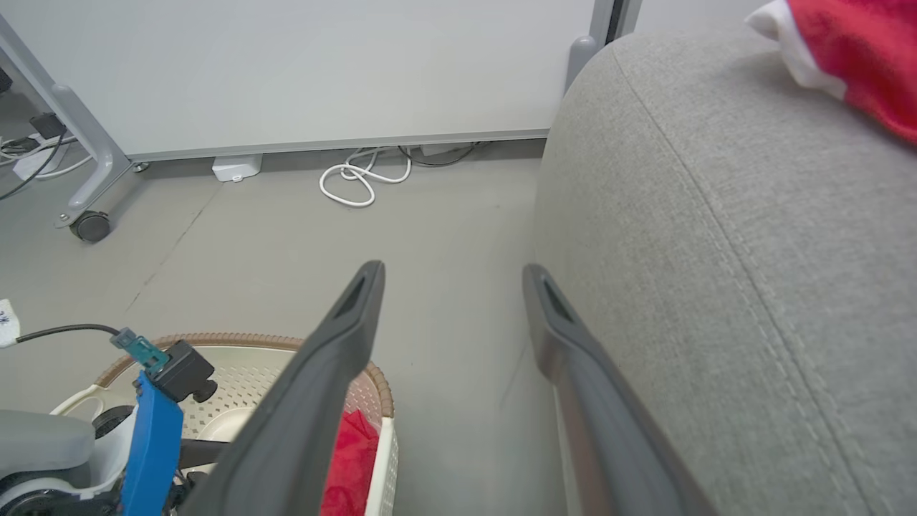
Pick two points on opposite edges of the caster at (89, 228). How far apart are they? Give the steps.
Physical size ≈ 6.5 cm
Endpoints: (80, 238), (106, 213)
Apparent size = √((106 - 80)² + (238 - 213)²) = 36 px
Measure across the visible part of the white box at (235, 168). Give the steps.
Physical size ≈ 9.8 cm
Endpoints: (213, 170), (261, 167)
Apparent size = √((261 - 213)² + (170 - 167)²) = 48 px
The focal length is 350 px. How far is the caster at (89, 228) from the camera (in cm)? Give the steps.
Depth = focal length · physical size / apparent size = 350 · 6.5 / 36 = 63.2 cm
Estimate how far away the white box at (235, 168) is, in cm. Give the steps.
Depth = focal length · physical size / apparent size = 350 · 9.8 / 48 = 71.5 cm
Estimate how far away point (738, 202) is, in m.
0.15
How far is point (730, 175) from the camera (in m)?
0.15
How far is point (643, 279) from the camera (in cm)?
16.9
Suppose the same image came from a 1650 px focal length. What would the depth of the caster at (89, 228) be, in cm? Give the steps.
Depth = focal length · physical size / apparent size = 1650 · 6.5 / 36 = 297.9 cm
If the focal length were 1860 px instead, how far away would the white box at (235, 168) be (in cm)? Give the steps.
Depth = focal length · physical size / apparent size = 1860 · 9.8 / 48 = 379.8 cm
